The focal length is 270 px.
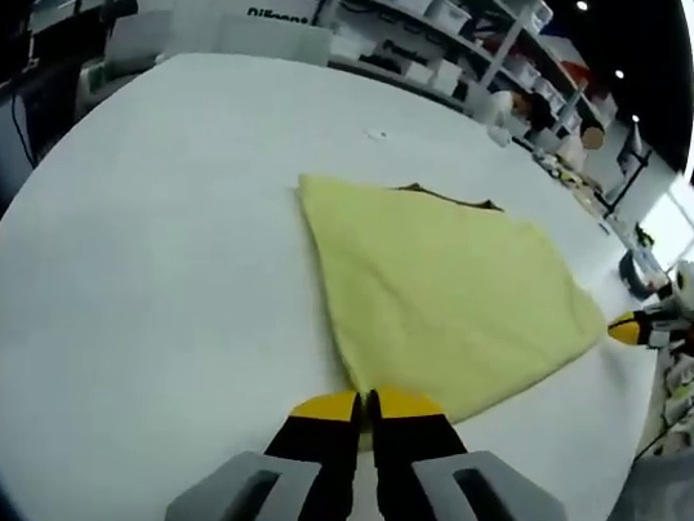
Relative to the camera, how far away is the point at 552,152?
67.25 inches

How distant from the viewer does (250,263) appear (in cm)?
16.6

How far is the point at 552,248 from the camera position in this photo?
323 millimetres

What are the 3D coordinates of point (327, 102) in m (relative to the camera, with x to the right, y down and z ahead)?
(-0.041, -0.288, 0.440)

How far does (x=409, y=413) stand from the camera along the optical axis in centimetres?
8.5

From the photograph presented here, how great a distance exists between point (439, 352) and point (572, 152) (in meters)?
2.433

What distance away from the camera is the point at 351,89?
58.3 cm

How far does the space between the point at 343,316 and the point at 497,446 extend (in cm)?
13.1

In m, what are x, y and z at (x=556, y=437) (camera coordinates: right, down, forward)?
(0.164, 0.141, 0.133)

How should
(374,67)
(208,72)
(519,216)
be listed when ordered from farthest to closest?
(374,67) → (208,72) → (519,216)

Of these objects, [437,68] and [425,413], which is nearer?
[425,413]

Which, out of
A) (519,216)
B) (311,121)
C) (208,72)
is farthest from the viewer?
(208,72)

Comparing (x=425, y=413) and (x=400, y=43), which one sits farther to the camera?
(x=400, y=43)

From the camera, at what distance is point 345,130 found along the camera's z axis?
0.362 m

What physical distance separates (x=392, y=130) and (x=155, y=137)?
36.9cm

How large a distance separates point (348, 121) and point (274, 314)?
0.352 m

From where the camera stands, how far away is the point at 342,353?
0.447ft

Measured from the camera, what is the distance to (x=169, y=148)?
219mm

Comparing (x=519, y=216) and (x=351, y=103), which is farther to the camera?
(x=351, y=103)

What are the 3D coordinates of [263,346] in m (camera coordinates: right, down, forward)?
(-0.044, 0.044, 0.134)

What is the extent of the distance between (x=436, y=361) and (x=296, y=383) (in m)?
0.080

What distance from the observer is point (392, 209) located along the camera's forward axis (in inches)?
9.06

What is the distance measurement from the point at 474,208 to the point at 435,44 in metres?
2.875
